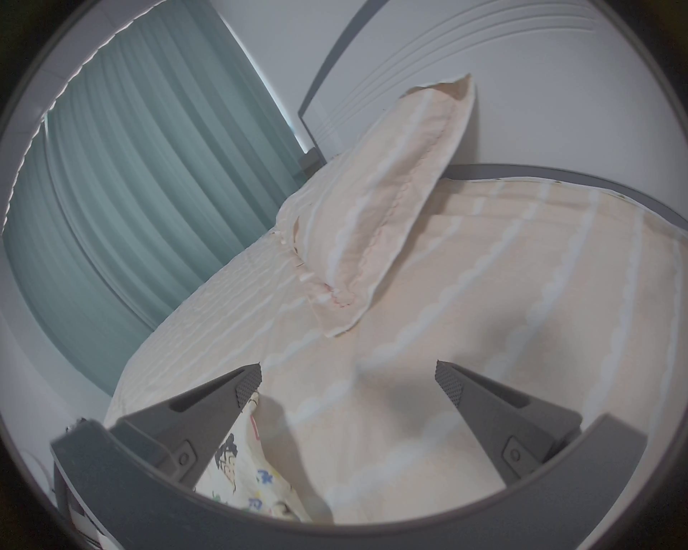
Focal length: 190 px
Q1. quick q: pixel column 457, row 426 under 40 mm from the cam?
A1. No.

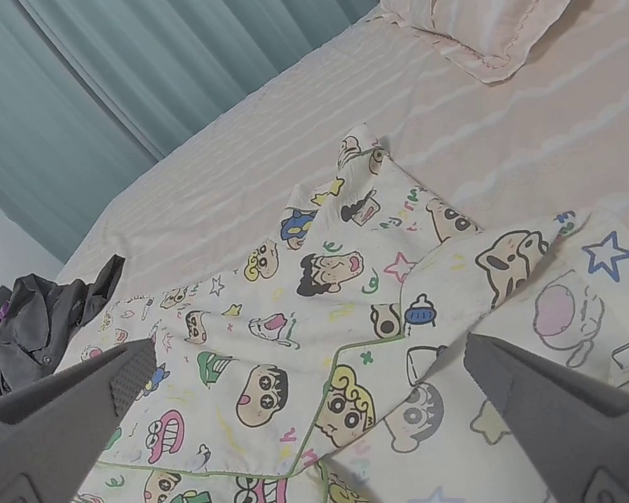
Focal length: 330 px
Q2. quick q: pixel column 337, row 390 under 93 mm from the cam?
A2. No.

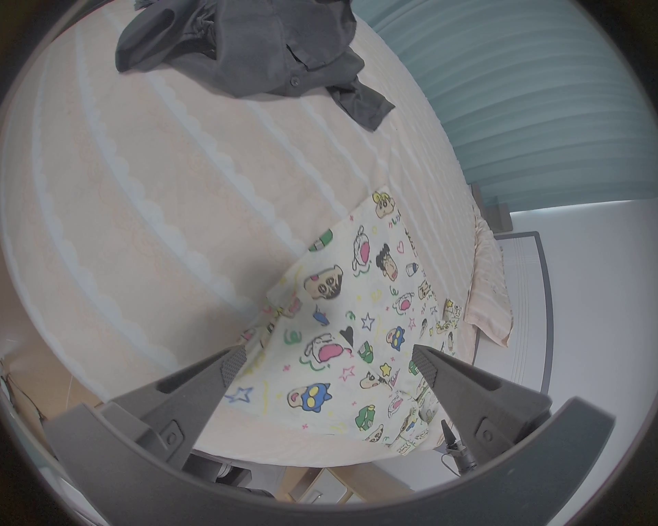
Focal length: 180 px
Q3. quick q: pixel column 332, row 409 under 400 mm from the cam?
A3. Yes.

